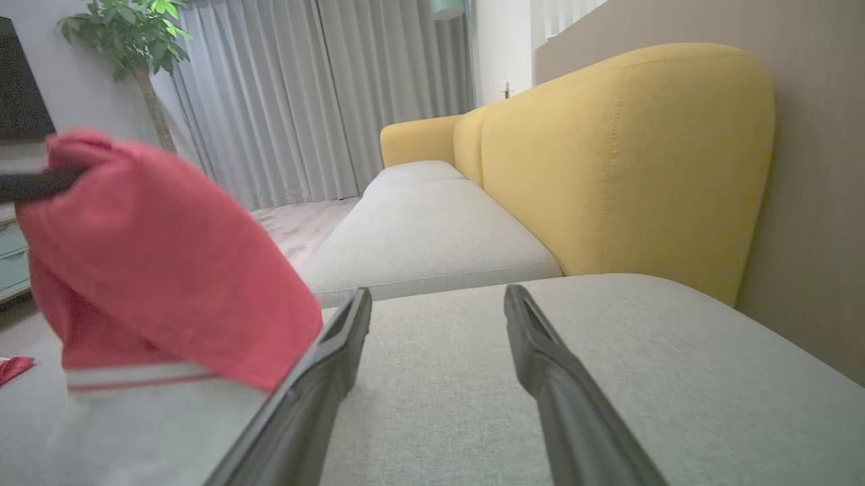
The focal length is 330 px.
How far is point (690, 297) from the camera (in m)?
0.404
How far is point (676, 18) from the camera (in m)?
0.706
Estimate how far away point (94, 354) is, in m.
0.199
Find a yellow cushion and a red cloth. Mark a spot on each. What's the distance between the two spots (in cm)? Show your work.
Yellow cushion: pixel (626, 149), depth ≈ 51.5 cm
Red cloth: pixel (169, 285), depth ≈ 19.6 cm
Difference across the image ≈ 50.2 cm
Depth difference = 51.5 - 19.6 = 31.9 cm
Total distance = sqrt(difference across the image^2 + depth difference^2) = sqrt(50.2^2 + 31.9^2) = 59.5 cm
